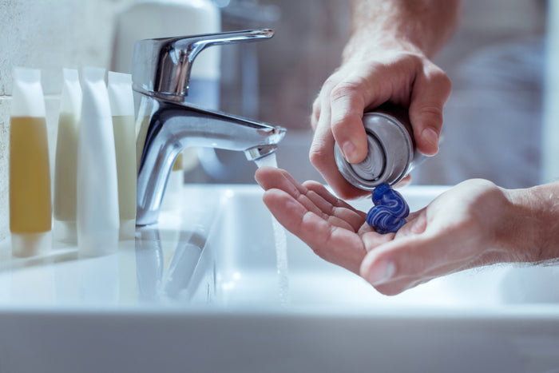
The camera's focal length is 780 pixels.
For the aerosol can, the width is 5.7 cm.
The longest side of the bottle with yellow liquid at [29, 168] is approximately 12.0 cm.
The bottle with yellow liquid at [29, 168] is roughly 2.6 cm across.
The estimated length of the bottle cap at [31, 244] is 2.6 cm.
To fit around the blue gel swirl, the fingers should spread 2.8 cm.
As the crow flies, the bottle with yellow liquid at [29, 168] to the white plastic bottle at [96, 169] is 4.2 cm.
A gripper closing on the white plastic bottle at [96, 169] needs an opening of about 2.4 cm.
